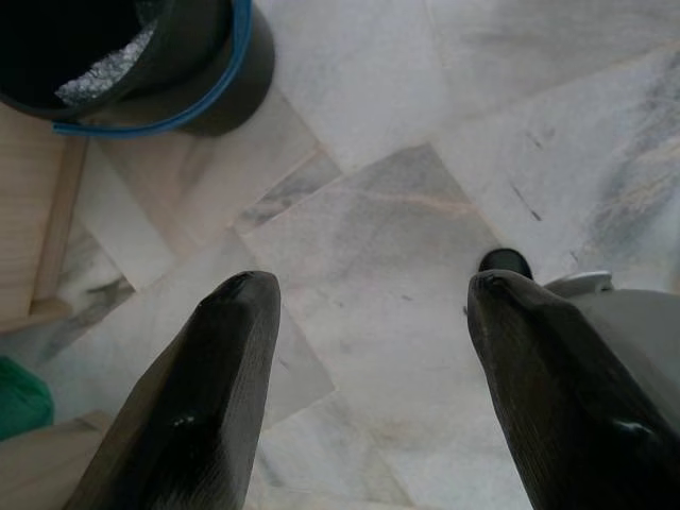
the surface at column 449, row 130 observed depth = 60.4 cm
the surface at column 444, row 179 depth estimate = 60.9 cm
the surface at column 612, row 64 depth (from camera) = 55.8 cm
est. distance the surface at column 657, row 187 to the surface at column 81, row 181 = 92.6 cm
